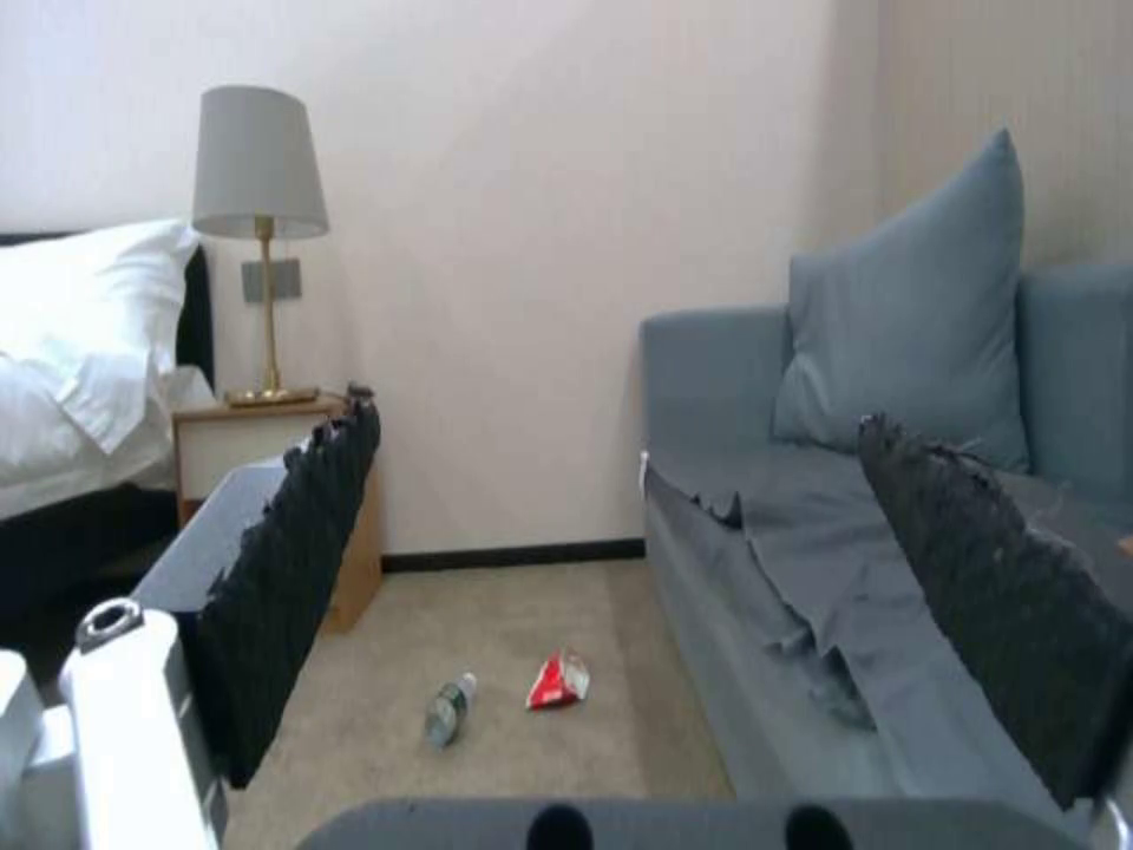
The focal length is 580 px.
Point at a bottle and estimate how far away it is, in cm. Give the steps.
Position in the image: (447, 707)
Opposite edges: (432, 744), (468, 671)
Apparent size = sqrt((468 - 432)^2 + (744 - 671)^2) = 81 px
True size ≈ 14.8 cm
Distance from the camera = focal length * true size / apparent size = 580 * 14.8 / 81 = 106.0 cm
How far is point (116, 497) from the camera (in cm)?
131.7
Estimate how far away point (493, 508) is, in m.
1.83
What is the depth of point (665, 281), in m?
1.81
